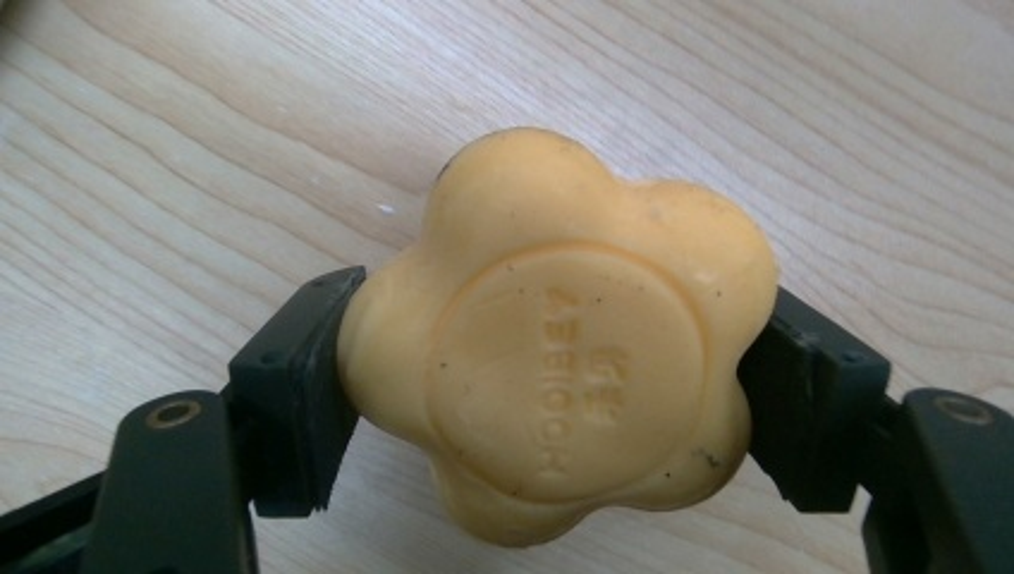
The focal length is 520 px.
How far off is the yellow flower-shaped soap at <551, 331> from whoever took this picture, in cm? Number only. 6.4
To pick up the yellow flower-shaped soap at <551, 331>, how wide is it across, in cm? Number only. 6.0
